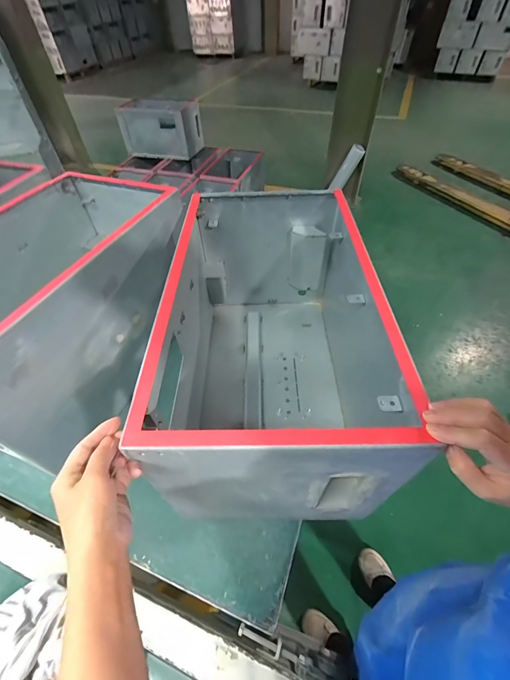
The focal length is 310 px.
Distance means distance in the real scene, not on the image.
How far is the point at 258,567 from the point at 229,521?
7.9 cm

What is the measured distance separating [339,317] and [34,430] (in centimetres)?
62.7

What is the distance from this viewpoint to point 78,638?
199 millimetres

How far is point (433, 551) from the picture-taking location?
3.791 ft

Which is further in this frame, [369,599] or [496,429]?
[369,599]

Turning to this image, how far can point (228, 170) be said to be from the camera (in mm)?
2492

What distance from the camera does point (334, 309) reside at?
2.451 ft

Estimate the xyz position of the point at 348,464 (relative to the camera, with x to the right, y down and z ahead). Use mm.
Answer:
(95, 126, 314)

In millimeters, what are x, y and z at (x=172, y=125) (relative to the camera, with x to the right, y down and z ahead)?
(-576, -1492, 2150)

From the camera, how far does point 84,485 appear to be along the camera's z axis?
0.253 metres

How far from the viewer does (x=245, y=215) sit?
0.672 metres

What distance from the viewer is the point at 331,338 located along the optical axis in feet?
2.467

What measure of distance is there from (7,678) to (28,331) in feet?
1.340

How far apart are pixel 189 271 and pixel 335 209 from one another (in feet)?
1.083

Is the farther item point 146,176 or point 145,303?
point 146,176

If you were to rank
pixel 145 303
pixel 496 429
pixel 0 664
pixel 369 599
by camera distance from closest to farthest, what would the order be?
pixel 496 429 < pixel 0 664 < pixel 145 303 < pixel 369 599

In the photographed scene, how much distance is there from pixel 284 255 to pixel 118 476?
2.021ft

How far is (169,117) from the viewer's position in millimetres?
2133

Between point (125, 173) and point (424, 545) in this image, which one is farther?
point (125, 173)

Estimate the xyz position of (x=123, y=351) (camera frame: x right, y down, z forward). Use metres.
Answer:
(-0.268, 0.023, 0.628)

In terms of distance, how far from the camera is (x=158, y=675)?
40.1 cm

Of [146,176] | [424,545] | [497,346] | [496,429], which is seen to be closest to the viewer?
[496,429]

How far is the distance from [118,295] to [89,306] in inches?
2.66
